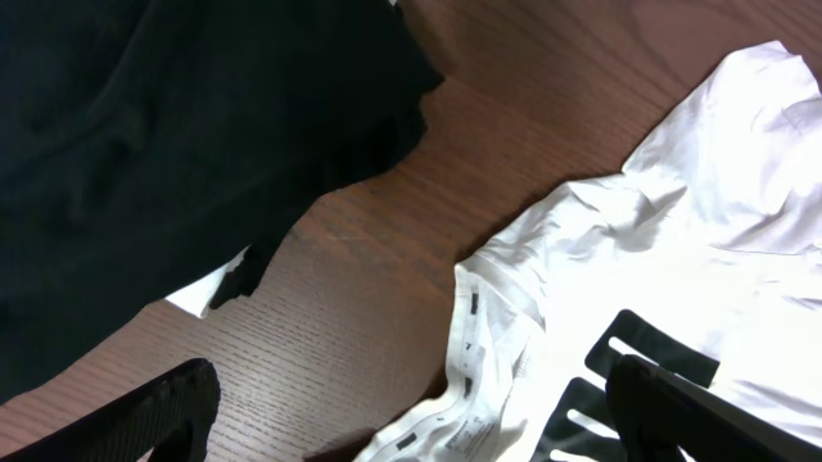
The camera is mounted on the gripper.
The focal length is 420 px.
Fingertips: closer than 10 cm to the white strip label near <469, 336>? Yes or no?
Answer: No
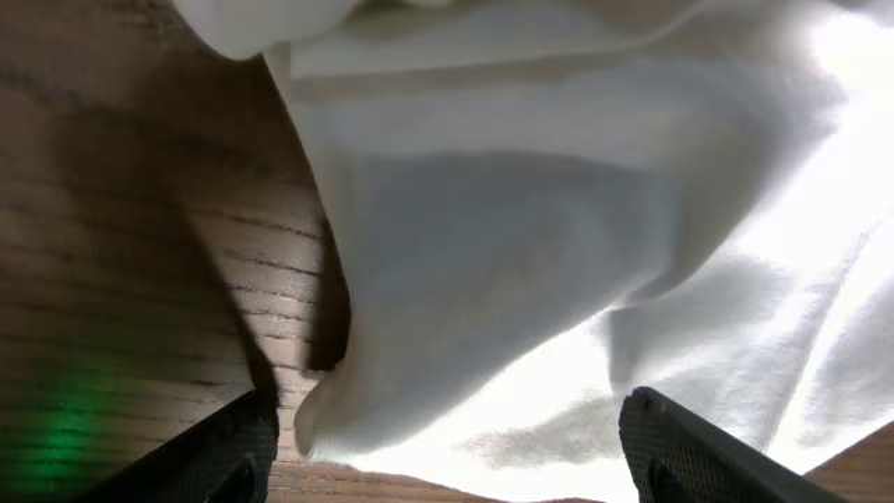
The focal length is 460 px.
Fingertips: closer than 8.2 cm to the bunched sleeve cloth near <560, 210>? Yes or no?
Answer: Yes
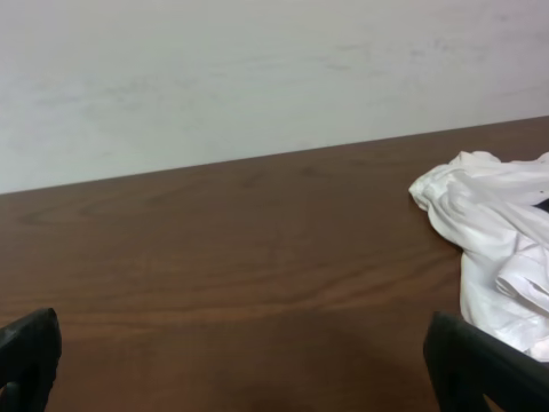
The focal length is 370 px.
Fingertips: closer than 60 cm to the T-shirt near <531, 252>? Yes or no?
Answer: Yes
